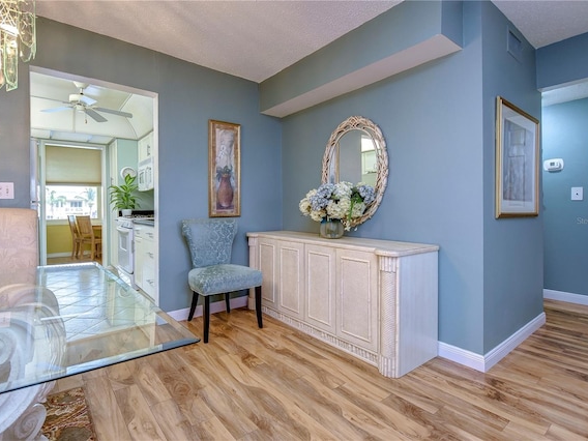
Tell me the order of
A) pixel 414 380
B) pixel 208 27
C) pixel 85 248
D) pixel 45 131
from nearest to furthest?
pixel 414 380 < pixel 208 27 < pixel 45 131 < pixel 85 248

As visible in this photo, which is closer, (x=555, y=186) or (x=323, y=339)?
(x=323, y=339)

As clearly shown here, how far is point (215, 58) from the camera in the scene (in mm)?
2977

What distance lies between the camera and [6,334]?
1.12 metres

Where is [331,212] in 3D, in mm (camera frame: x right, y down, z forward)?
(304, -63, 2622)

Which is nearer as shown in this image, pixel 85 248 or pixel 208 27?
pixel 208 27

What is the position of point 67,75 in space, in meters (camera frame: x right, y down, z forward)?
(-1.77, -1.13, 2.44)

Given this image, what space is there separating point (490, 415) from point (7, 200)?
322 cm

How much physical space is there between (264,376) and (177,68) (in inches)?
109

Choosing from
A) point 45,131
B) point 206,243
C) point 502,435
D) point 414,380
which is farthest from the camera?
point 45,131

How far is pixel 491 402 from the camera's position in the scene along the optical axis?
5.88ft

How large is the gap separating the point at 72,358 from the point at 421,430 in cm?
154

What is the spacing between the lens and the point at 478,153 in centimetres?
213

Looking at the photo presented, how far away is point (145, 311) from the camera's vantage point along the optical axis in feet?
4.78

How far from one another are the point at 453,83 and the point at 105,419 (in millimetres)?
2905

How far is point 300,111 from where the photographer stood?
11.5 feet

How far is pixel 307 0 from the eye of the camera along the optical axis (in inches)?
85.7

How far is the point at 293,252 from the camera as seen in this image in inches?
111

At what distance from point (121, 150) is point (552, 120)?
5856mm

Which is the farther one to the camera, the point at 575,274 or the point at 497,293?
the point at 575,274

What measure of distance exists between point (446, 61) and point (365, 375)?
2.20 m

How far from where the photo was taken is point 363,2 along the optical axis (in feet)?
7.21

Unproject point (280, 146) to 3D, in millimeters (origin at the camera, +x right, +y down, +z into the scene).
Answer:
(-171, -879, 3805)
